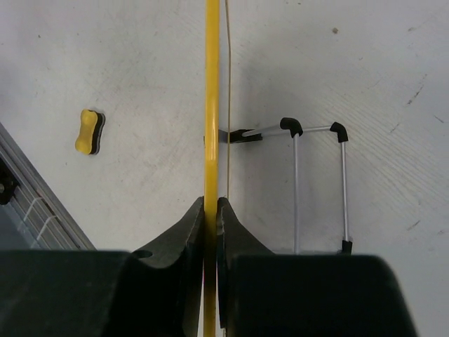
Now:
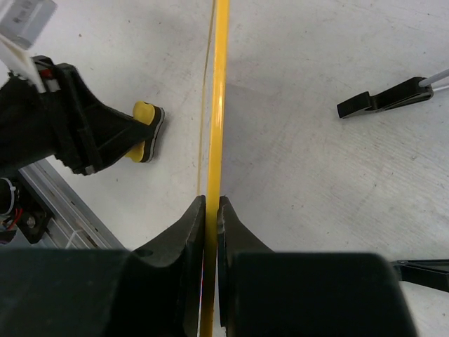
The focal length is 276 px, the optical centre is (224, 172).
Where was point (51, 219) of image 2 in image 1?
[17, 187]
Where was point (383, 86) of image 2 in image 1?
[238, 125]
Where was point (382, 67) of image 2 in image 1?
[239, 111]
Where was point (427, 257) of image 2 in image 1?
hidden
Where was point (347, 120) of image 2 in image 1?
hidden
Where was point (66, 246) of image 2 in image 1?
[28, 210]
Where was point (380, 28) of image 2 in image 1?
[242, 82]
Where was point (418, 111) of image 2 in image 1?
[255, 147]
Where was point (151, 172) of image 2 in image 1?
[90, 161]
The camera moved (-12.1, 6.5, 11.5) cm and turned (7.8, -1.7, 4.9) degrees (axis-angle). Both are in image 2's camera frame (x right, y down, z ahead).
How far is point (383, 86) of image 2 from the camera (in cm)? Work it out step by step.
In image 1: (238, 125)
Lens distortion: small
With the camera's turn undone = (238, 125) rotated by (-7.8, 1.7, -4.9) degrees = (244, 162)
Shift in x = 244 − 383 = -139 px
Pixels from centre = 244 − 224 = 20 px
Depth = (focal length × move right − pixels from centre × move ahead) ÷ shift = (276 × (-12.1) − 20 × 11.5) ÷ (-139) = (-3339.6 − 230) ÷ (-139) = -3569.6 ÷ (-139) = 25.7 cm
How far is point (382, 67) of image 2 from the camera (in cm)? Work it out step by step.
In image 1: (239, 111)
Lens distortion: small
With the camera's turn undone = (239, 111) rotated by (-7.8, 1.7, -4.9) degrees = (243, 148)
Shift in x = 243 − 382 = -139 px
Pixels from centre = 243 − 224 = 19 px
Depth = (focal length × move right − pixels from centre × move ahead) ÷ shift = (276 × (-12.1) − 19 × 11.5) ÷ (-139) = (-3339.6 − 218.5) ÷ (-139) = -3558.1 ÷ (-139) = 25.6 cm
